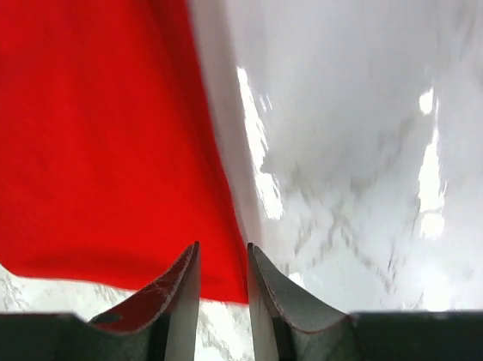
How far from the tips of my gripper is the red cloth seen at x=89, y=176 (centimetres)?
11 cm
